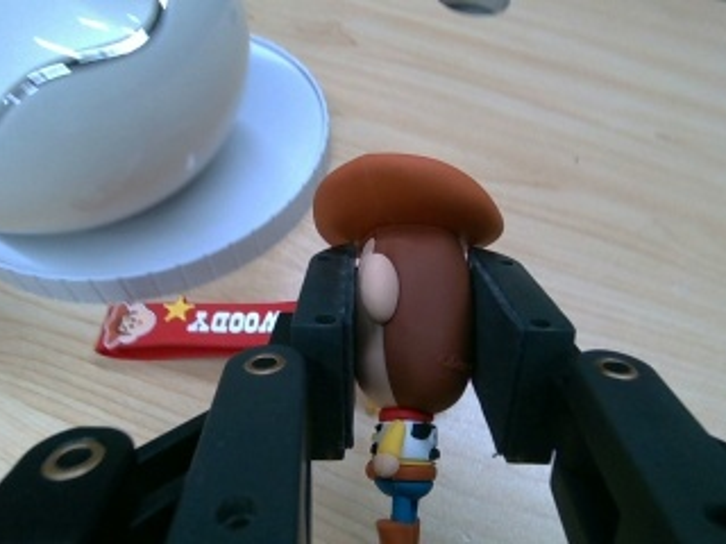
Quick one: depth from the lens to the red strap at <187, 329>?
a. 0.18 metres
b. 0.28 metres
a.
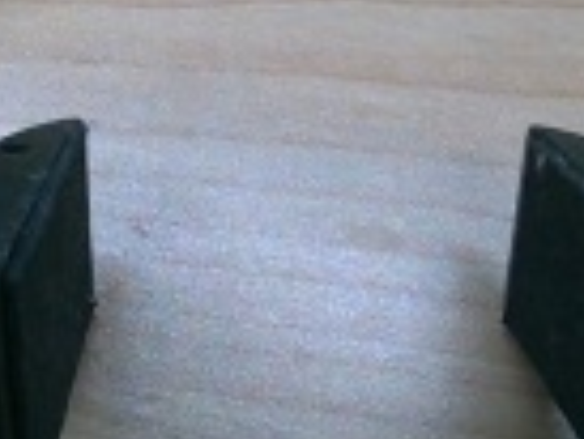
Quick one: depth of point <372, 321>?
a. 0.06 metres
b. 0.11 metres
b.
